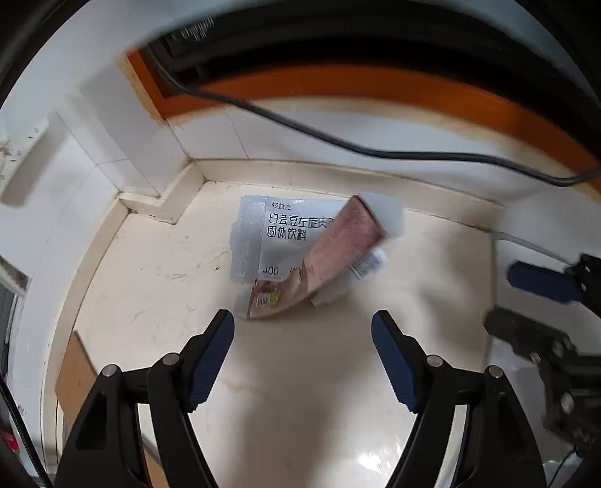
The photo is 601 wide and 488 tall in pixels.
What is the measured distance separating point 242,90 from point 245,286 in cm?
17.8

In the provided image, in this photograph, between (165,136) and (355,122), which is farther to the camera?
(165,136)

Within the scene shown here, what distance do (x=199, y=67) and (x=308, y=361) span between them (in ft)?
0.903

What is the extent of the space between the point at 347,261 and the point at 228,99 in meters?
0.170

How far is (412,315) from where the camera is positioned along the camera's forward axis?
0.162m

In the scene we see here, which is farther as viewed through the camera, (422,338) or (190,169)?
(190,169)

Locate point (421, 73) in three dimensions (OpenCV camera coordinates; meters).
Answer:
(0.078, -0.115, 0.098)

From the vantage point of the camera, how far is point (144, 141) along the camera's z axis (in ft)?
0.634

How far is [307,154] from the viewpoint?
0.702 feet

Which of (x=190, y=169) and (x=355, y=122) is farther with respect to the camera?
(x=190, y=169)

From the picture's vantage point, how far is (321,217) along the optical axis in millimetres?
209

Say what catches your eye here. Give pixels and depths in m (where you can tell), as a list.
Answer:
- black cable [338, 142]
- pink wrapper [322, 266]: 0.163 m
- brown cardboard sheet [75, 375]
- silver-white printed pouch [278, 236]: 0.206 m

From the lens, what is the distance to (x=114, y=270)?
0.258 metres

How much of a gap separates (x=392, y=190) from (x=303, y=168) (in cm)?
9.4

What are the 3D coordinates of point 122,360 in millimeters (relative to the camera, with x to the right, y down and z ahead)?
(-206, 124, 187)

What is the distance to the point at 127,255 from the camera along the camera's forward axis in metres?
0.265

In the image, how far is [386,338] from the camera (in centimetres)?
9.2

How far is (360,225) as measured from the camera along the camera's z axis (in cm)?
13.6
